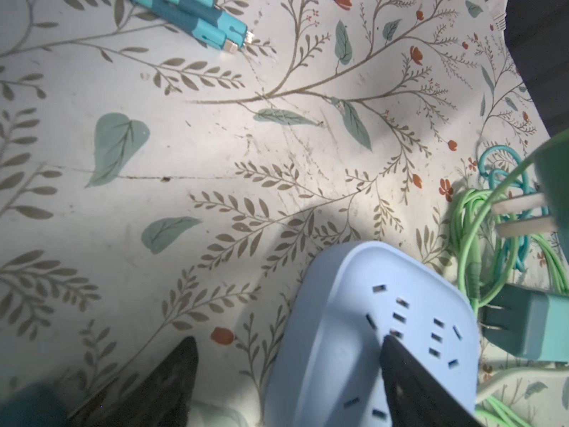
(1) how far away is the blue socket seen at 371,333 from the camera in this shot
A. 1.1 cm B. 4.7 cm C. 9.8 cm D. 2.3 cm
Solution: C
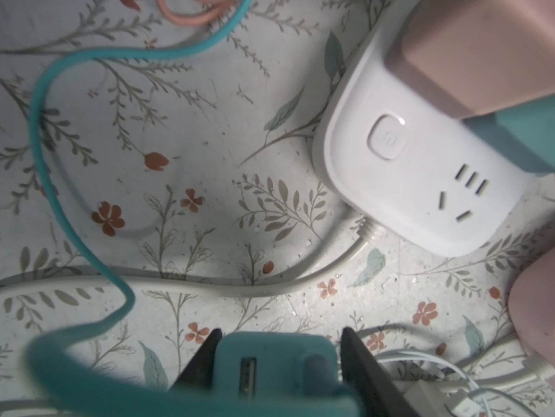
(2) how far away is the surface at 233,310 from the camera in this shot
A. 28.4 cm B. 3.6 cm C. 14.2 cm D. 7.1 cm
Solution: C
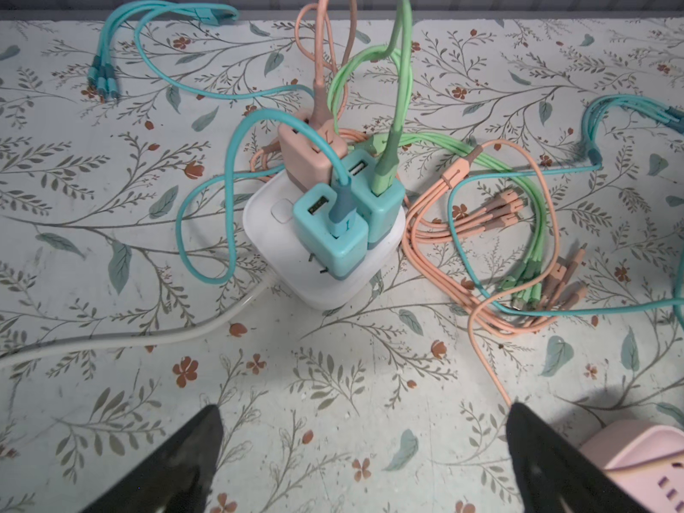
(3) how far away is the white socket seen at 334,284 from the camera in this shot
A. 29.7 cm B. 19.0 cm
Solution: B
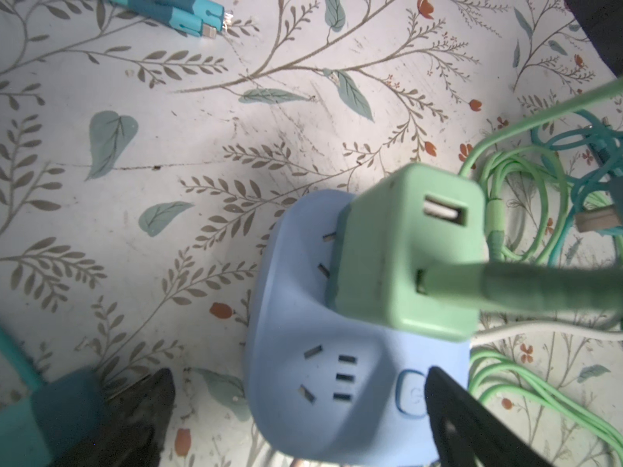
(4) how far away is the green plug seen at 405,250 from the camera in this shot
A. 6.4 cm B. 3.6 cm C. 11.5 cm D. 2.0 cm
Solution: A
